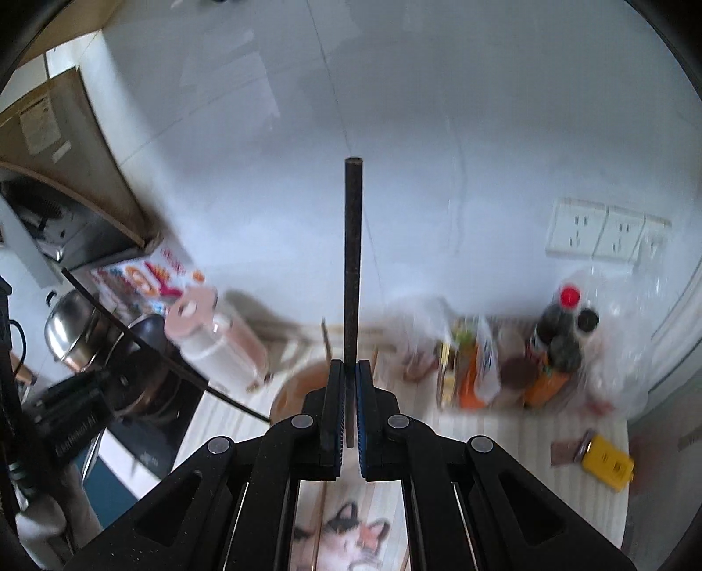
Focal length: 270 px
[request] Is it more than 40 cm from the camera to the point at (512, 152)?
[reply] No.
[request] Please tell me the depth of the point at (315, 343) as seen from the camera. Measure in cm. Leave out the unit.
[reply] 62.8
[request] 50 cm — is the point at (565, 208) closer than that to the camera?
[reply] Yes.
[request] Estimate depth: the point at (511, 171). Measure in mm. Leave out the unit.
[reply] 256
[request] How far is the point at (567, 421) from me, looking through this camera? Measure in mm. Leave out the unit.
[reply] 358
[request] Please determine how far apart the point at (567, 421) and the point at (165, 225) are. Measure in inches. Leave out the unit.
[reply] 35.3
